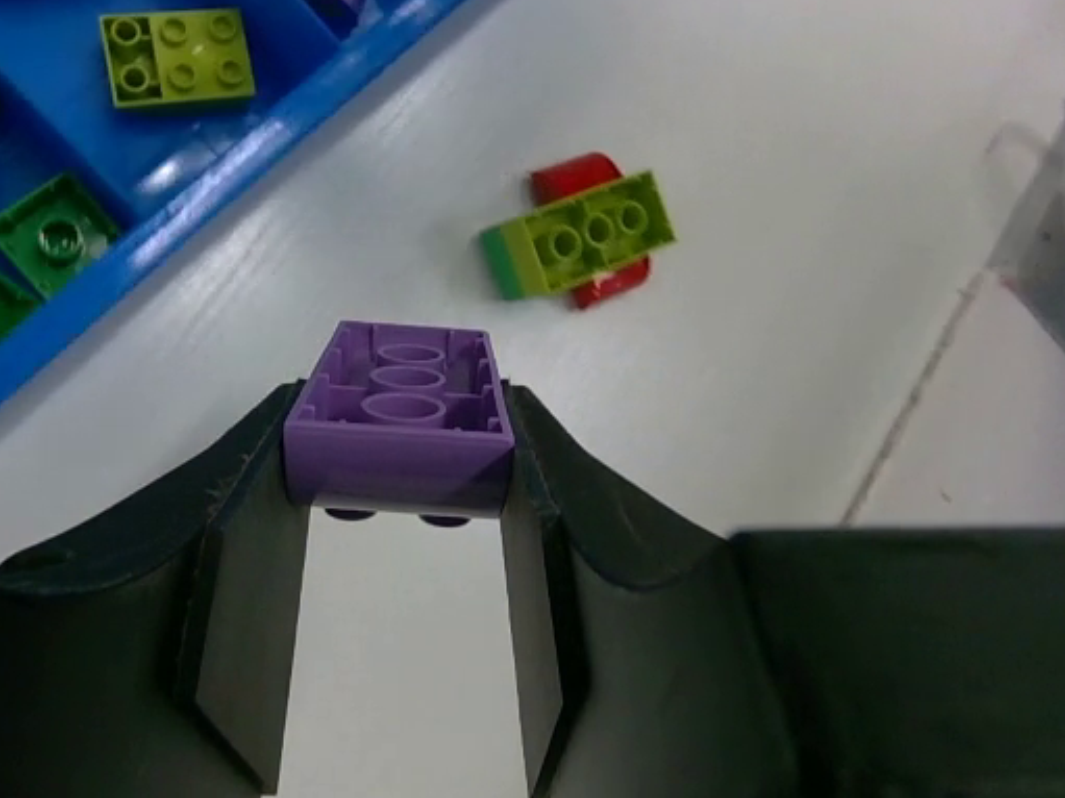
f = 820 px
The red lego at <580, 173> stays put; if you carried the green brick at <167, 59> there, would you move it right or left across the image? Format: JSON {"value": "right"}
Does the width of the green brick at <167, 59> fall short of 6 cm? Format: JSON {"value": true}
